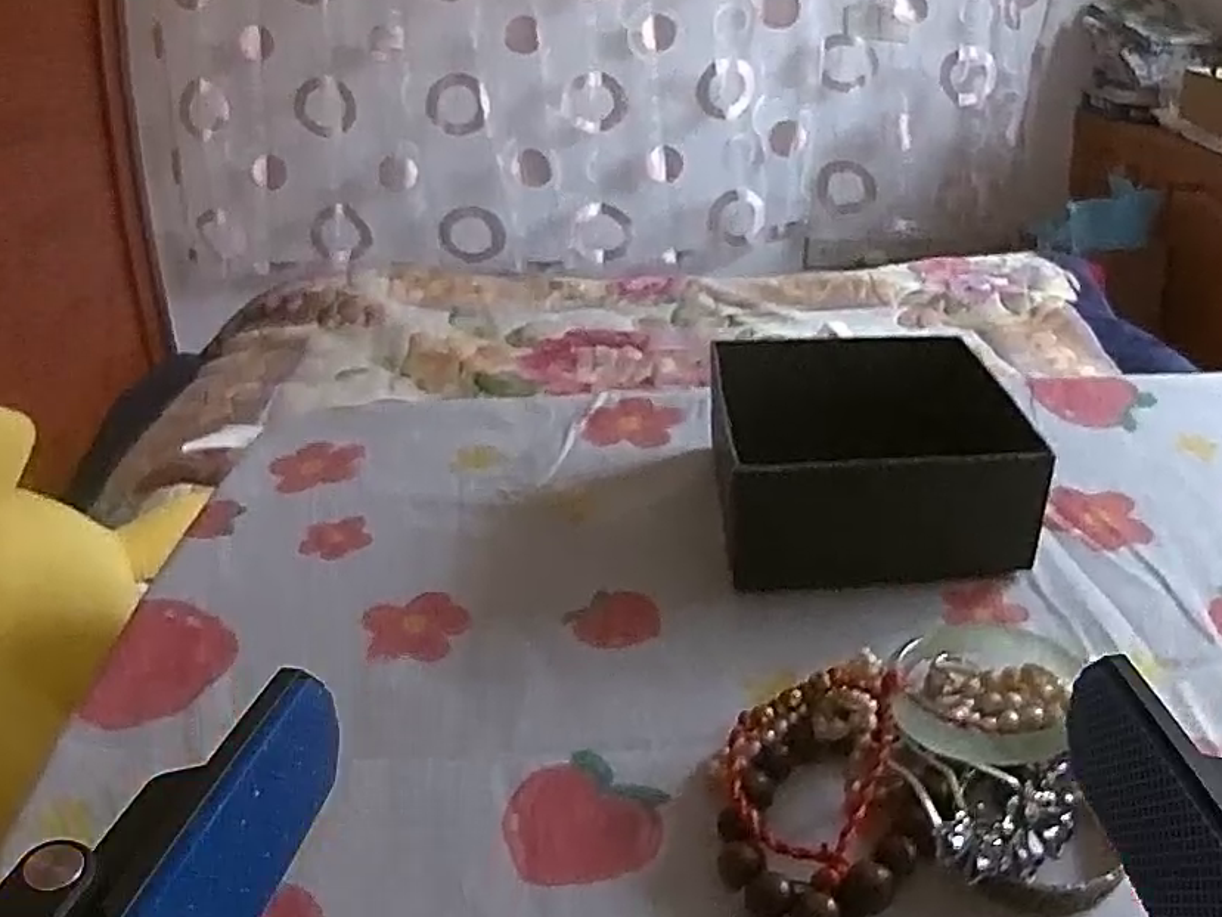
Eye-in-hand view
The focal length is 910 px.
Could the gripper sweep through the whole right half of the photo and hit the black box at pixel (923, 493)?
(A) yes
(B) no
A
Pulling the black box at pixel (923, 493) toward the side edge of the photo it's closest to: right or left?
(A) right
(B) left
A
